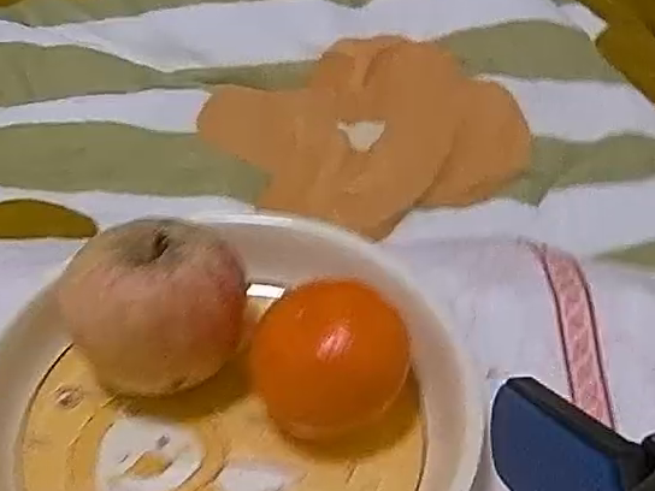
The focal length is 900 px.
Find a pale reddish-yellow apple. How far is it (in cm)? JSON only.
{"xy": [152, 320], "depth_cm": 32.7}
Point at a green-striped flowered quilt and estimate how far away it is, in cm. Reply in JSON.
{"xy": [80, 63], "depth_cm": 86.0}
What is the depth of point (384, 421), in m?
0.34
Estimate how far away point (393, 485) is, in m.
0.32
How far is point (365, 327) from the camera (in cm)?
32.0
